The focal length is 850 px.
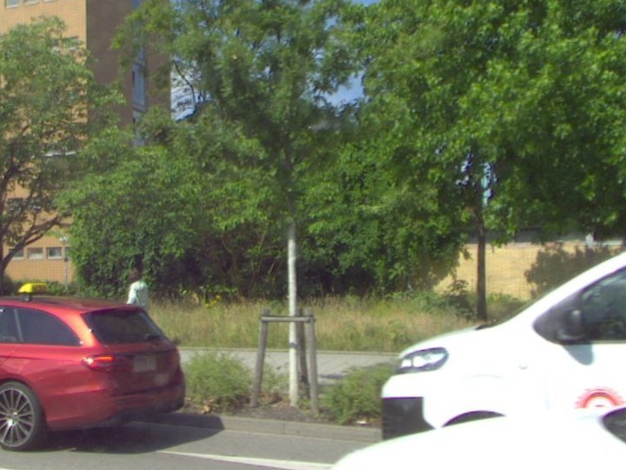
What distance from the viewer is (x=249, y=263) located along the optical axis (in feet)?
91.1

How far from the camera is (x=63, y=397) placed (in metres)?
7.73

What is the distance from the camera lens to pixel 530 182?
14362 mm

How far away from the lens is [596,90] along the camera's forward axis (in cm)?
1378

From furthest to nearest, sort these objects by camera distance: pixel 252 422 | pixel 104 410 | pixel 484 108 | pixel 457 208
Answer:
pixel 457 208 → pixel 484 108 → pixel 252 422 → pixel 104 410

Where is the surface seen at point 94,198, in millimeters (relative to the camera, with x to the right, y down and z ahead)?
(-5565, -919, 21361)

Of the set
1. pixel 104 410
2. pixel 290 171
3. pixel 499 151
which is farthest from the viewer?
pixel 499 151

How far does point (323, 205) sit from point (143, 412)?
55.1 ft

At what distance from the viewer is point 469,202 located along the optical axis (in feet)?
53.6

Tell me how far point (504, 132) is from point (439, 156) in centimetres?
188

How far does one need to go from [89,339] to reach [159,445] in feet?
4.39

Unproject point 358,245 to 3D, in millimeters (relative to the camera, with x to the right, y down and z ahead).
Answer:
(1367, 359, 28520)

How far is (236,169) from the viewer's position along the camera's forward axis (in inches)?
394

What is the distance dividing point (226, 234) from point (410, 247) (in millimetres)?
7713

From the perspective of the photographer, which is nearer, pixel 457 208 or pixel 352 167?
pixel 457 208

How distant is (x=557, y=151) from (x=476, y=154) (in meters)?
2.26

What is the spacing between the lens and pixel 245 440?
893 centimetres

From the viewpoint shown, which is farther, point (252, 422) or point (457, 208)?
point (457, 208)

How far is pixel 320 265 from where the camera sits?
2937cm

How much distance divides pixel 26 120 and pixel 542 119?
16140 mm

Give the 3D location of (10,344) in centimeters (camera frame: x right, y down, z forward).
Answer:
(-297, 103, 804)

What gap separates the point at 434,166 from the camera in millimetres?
16757

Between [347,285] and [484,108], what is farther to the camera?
[347,285]
